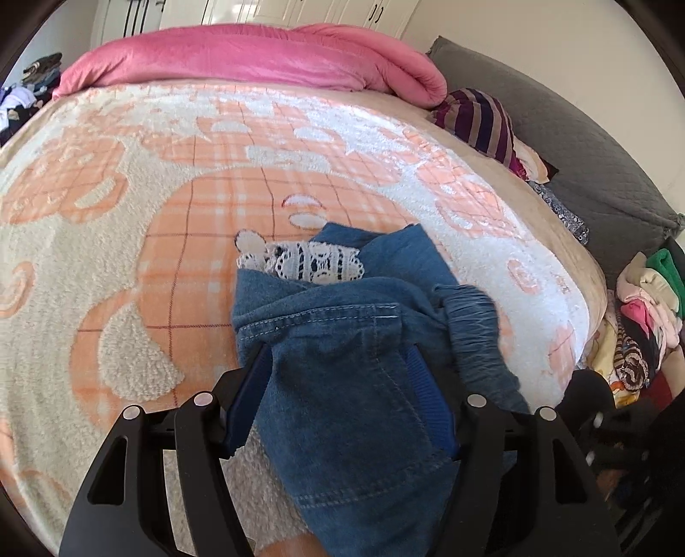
What depth does the camera see the surface at (280, 140) at? -> 320mm.
How far from the camera would you say the surface at (308, 257) is? -> 160mm.
Please compute the straight-line distance between the surface at (308, 257) and the surface at (299, 146). -> 240mm.
For the surface at (352, 501) and the surface at (486, 369), whose distance to the camera is larger? -> The surface at (486, 369).
is the surface at (299, 146) more distant from the lens than the surface at (290, 82)
Return a boolean. -> False
Is the surface at (233, 214) less than 310mm away from where the picture was taken? Return a boolean. -> True
Judging from the image, how far is the surface at (280, 140) from the surface at (352, 501)? -> 384mm.
